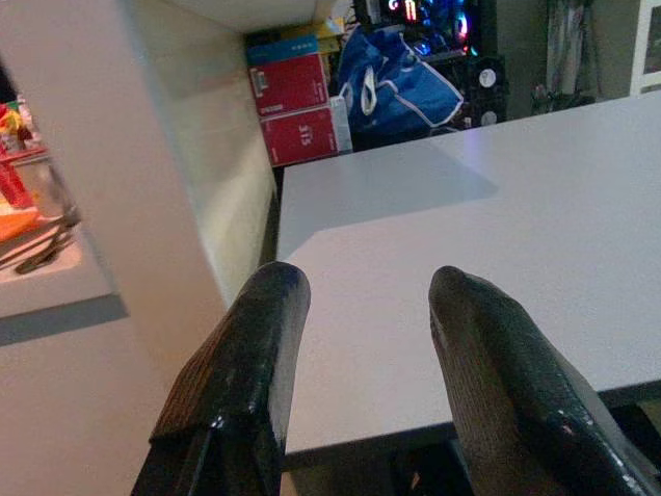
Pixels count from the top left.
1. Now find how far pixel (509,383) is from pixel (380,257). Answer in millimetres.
Around 358mm.
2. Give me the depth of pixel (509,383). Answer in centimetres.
Around 6.2cm.
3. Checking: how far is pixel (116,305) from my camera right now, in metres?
Around 0.358m.
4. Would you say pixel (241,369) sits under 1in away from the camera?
Nope.
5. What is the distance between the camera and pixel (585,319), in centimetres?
Around 27.9cm.
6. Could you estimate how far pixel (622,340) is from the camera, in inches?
Around 10.1in.
